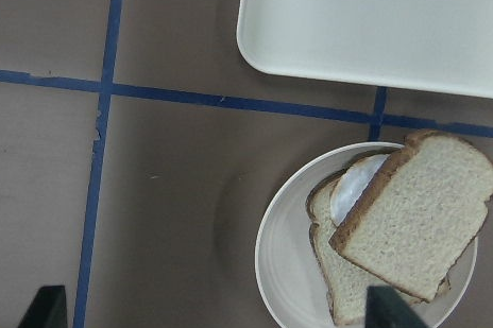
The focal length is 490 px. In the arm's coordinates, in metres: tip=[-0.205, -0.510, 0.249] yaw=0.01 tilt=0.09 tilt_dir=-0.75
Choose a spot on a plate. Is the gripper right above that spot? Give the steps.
Plate: at (284, 279)
Spot straight below the gripper: (168, 139)
Gap right in the picture: about 0.102 m
Gap up in the picture: about -0.130 m
Picture right, in the arm's axes = (cos(yaw), sin(yaw)) = (cos(0.01), sin(0.01)) = (1.000, 0.010)
Picture up, in the arm's axes = (-sin(yaw), cos(yaw)) = (-0.010, 1.000)
Move = gap right * picture right + gap up * picture up = 0.102 * (1.000, 0.010) + (-0.130) * (-0.010, 1.000) = (0.103, -0.129) m
Goal = tip + move = (-0.205, -0.510) + (0.103, -0.129) = (-0.102, -0.639) m
Distance to move = sqrt(0.103^2 + (-0.129)^2) = 0.165 m
Lined up (within 0.02 m)? 0.165 >= 0.02, so no
